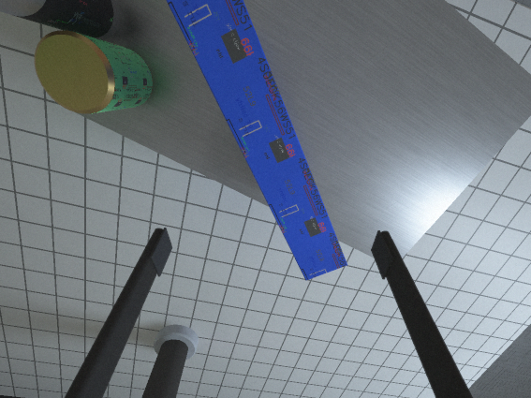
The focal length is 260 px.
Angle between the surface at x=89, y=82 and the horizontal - 0 deg
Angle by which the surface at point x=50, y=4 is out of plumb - 0 deg
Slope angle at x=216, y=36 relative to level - 0 deg
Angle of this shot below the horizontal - 67 deg
